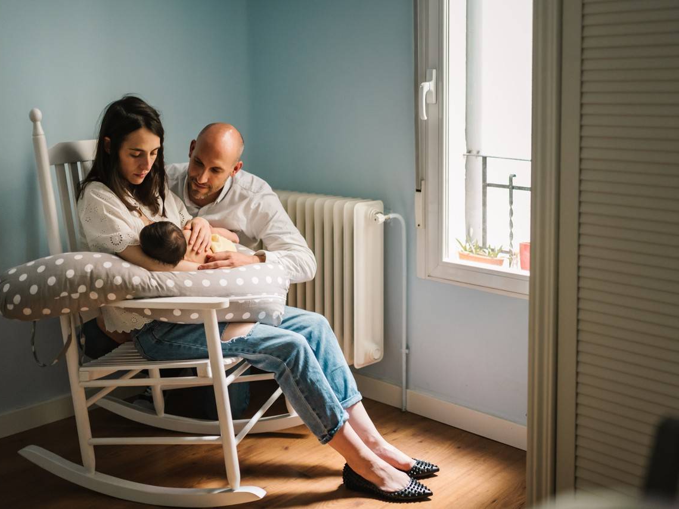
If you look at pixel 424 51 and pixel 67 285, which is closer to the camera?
pixel 67 285

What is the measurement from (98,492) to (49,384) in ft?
2.02

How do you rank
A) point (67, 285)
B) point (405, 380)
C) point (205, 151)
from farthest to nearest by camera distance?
point (405, 380), point (205, 151), point (67, 285)

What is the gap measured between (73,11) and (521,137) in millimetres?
1517

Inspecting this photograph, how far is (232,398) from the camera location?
8.20ft

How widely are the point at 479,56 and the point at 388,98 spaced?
372 mm

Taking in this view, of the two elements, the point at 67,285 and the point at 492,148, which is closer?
the point at 67,285

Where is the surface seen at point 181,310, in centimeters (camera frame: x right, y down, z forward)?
(-41, 15, 191)

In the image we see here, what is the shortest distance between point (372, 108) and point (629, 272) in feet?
4.28

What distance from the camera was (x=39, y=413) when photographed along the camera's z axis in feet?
8.18

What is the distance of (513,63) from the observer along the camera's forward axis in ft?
7.13

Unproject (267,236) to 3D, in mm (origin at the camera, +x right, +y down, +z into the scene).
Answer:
(-233, -59, 2348)

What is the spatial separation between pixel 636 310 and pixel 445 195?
99 centimetres

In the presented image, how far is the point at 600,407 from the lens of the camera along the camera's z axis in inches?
61.8

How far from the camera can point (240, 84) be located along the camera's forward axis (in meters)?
2.94

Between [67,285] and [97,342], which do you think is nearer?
[67,285]

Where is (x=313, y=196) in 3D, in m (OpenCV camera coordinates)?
(-0.09, -0.21, 2.64)

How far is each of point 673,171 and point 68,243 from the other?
180 cm

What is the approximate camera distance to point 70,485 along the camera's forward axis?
2100mm

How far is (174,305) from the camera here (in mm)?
1822

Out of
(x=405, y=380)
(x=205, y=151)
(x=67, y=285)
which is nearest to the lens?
(x=67, y=285)

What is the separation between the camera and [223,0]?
2832mm

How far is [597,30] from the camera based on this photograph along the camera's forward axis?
4.79 ft
